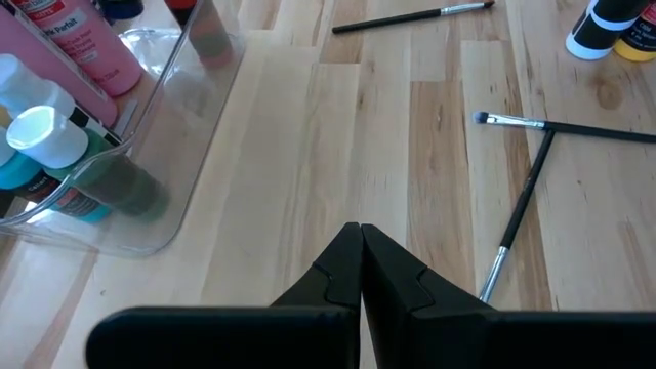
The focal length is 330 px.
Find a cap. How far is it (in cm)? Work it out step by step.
Pixel: (44, 136)
Endpoints: (35, 159), (61, 115)
Size in pixels = √((61 − 35)² + (159 − 115)²) = 51 px
True size ≈ 2.6 cm
Depth = focal length × true size / size in pixels = 330 × 2.6 / 51 = 16.8 cm
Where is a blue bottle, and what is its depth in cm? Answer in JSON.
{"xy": [26, 179], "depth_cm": 19.3}
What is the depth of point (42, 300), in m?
0.232
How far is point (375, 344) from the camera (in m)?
0.084
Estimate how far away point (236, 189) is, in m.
0.256
